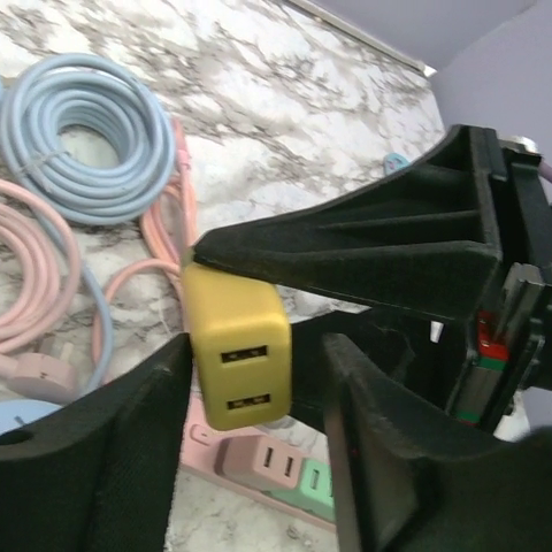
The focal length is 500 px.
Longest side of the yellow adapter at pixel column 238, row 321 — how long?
around 43 mm
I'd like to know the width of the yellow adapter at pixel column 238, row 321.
around 25 mm
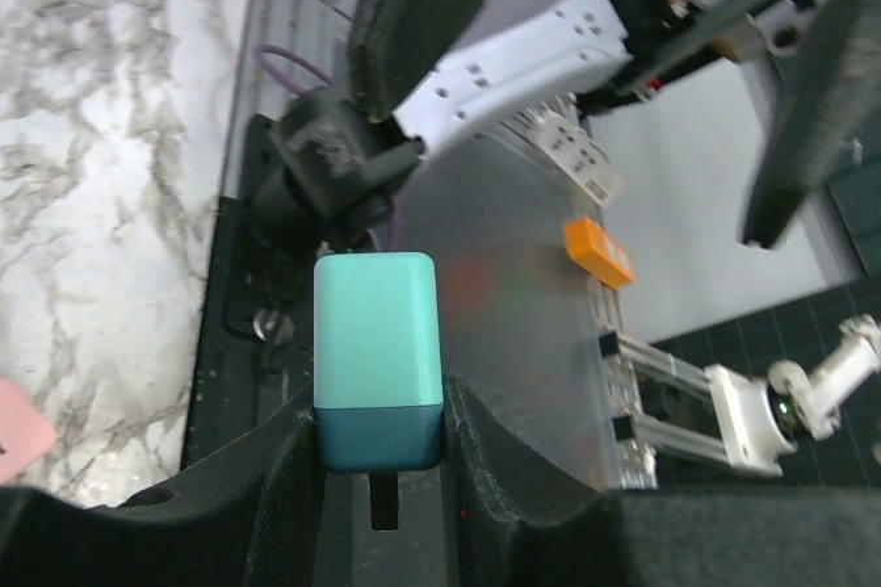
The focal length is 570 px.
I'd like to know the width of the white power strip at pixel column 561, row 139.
around 58 mm
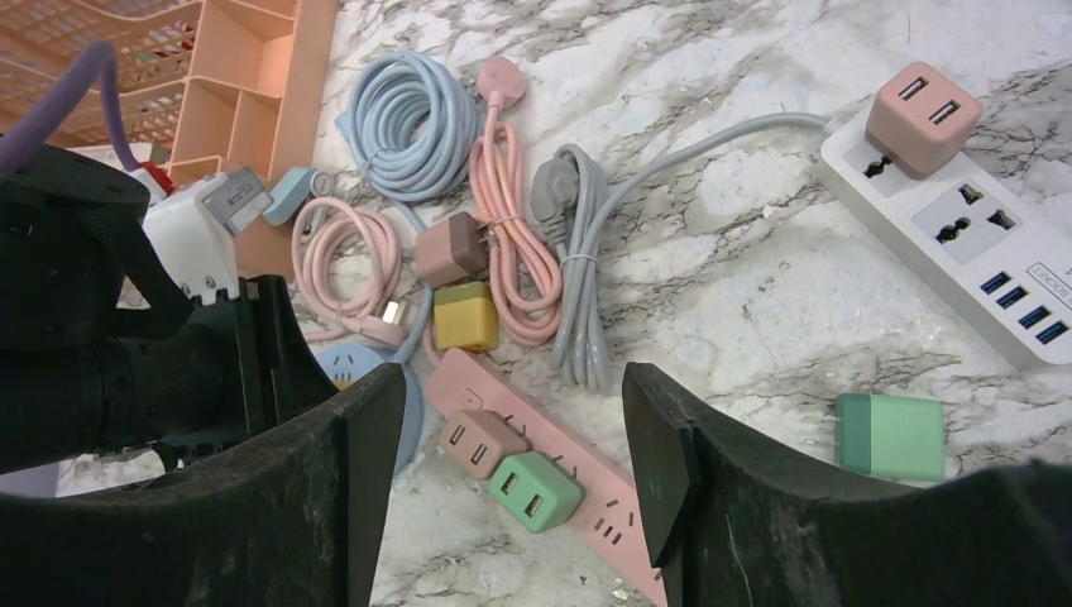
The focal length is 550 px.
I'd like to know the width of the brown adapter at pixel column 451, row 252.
around 49 mm
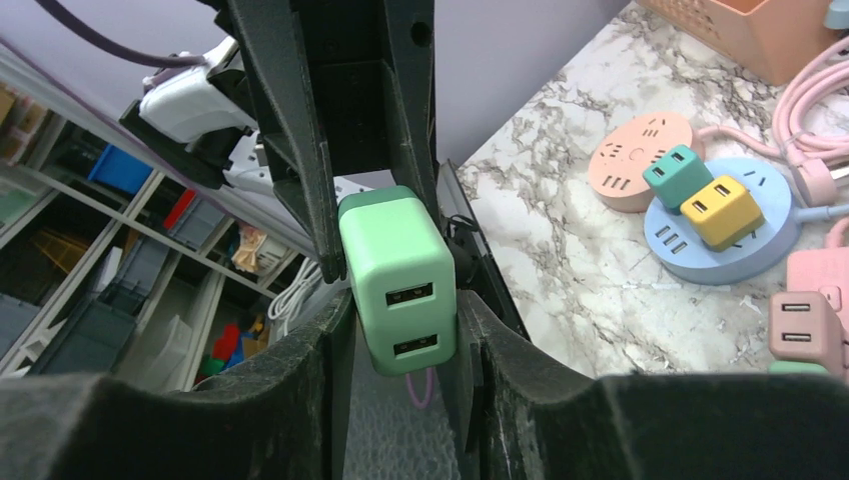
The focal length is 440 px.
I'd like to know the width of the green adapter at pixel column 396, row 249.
around 26 mm
